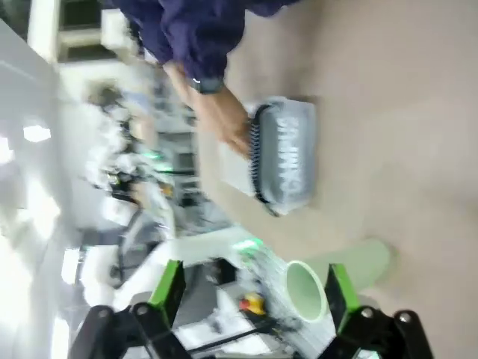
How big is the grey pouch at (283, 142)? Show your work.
Real span ≈ 20.9 cm
Opposite edges: (283, 99), (283, 213)
Span in the image = 213 − 99 = 114 px
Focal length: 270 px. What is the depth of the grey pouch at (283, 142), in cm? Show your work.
Distance = focal length × real span ÷ span in the image = 270 × 20.9 ÷ 114 = 49.5 cm
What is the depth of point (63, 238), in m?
3.904
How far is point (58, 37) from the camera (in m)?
4.287
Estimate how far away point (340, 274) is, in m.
0.134
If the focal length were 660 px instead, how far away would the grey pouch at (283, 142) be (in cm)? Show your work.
Distance = focal length × real span ÷ span in the image = 660 × 20.9 ÷ 114 = 121.0 cm
